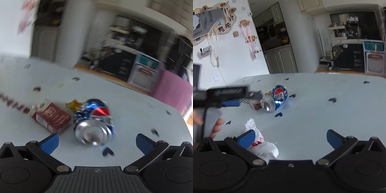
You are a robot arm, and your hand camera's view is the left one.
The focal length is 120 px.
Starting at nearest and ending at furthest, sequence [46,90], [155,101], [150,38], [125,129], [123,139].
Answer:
[123,139]
[125,129]
[46,90]
[155,101]
[150,38]

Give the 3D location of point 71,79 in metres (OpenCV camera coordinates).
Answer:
(-0.099, -0.066, 0.454)

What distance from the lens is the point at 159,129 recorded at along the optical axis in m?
0.32

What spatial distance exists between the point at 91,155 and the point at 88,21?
2.20 m

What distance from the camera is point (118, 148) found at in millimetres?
236

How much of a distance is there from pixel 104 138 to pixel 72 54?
203.1cm

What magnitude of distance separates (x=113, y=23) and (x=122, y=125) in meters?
2.27

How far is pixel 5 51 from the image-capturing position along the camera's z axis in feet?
2.22

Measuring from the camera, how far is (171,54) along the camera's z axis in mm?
1499

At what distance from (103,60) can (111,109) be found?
5.931ft

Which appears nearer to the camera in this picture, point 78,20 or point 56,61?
point 78,20

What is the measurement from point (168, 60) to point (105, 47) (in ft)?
3.59

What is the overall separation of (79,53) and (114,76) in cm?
79.2

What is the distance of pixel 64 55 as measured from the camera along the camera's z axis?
81.02 inches

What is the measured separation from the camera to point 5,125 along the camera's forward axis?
200mm

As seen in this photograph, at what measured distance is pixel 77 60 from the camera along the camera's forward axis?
2201mm

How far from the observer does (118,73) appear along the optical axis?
203.1 cm

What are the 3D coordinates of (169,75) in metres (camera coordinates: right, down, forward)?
(1.114, -0.350, 1.531)

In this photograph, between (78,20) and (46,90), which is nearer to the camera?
(46,90)

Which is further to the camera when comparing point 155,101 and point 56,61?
point 56,61

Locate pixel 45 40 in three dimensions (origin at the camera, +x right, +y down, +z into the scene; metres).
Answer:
(-1.005, -1.143, 1.985)

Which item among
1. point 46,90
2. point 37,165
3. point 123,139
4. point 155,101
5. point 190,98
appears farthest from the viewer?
point 190,98

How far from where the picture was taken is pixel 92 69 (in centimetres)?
213.0
